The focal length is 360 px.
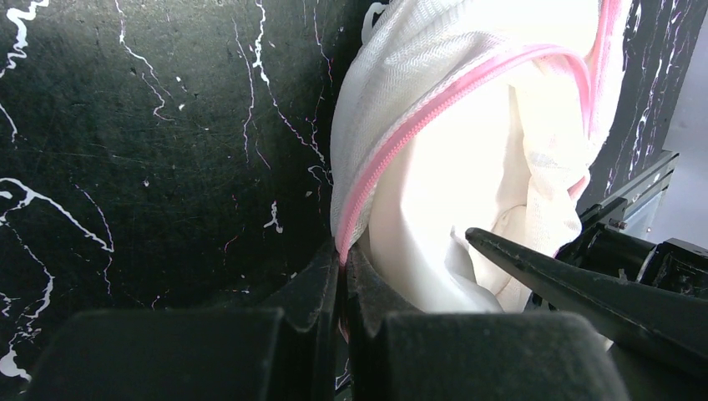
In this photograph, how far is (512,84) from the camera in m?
0.154

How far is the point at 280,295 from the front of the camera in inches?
3.52

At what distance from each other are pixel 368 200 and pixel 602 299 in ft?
0.260

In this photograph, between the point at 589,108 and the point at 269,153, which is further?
the point at 589,108

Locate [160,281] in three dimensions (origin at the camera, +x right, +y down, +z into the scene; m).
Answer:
(-0.073, 0.030, 0.140)

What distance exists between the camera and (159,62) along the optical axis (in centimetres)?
11.7

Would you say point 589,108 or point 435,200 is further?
point 589,108

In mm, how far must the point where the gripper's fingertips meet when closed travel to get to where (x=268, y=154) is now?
49

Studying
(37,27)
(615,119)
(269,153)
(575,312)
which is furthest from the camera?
(615,119)

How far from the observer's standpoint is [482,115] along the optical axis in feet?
0.508

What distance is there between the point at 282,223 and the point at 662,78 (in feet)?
1.639

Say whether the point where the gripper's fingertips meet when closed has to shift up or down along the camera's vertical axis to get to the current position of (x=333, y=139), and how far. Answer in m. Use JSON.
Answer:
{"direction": "up", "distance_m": 0.043}

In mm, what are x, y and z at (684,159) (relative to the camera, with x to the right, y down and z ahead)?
(526, -70, 556)

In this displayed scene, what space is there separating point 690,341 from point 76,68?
7.47 inches

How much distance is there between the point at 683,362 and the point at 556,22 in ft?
0.396

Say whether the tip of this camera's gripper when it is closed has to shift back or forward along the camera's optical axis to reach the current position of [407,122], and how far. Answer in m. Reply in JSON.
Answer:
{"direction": "back", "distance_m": 0.041}

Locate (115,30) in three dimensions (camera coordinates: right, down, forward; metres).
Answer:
(-0.070, -0.052, 0.107)

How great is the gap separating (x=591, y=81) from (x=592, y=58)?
0.011m

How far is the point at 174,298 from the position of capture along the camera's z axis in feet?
0.476

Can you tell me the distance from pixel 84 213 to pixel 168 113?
0.043m

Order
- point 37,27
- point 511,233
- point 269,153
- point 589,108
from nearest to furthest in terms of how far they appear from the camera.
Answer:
1. point 37,27
2. point 269,153
3. point 589,108
4. point 511,233

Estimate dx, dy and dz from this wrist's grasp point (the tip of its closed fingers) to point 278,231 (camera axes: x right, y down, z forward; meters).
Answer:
(-0.029, -0.005, 0.016)

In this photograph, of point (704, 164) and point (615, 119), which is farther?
point (704, 164)

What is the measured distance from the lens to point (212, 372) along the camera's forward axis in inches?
1.20

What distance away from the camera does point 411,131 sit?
0.109 m

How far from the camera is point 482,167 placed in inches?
6.55

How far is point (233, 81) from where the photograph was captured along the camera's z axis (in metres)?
0.132
